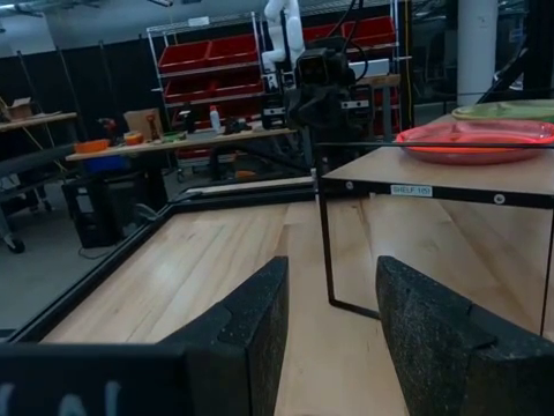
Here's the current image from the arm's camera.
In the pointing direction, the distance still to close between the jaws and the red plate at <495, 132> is 32.1 cm.
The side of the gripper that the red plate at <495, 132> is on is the right.
